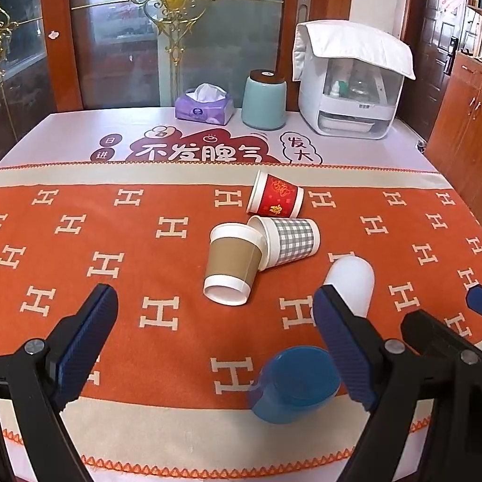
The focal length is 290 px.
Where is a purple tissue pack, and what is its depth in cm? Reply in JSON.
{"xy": [214, 113], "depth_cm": 70.8}
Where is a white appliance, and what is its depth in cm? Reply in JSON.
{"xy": [350, 68], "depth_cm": 61.0}
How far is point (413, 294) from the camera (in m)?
0.353
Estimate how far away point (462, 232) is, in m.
0.451
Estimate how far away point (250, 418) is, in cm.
24.3
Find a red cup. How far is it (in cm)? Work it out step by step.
Location: (274, 197)
Opposite edges: (252, 190), (300, 206)
Size in pixels = √((300 - 252)² + (206 - 190)²) = 51 px
True size ≈ 8.0 cm
Distance from the camera = focal length · true size / size in pixels = 290 · 8.0 / 51 = 45.5 cm
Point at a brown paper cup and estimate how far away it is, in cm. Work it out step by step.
Location: (238, 246)
Opposite edges: (229, 305), (241, 223)
Size in pixels = √((241 - 229)² + (305 - 223)²) = 83 px
True size ≈ 10.3 cm
Distance from the camera = focal length · true size / size in pixels = 290 · 10.3 / 83 = 36.0 cm
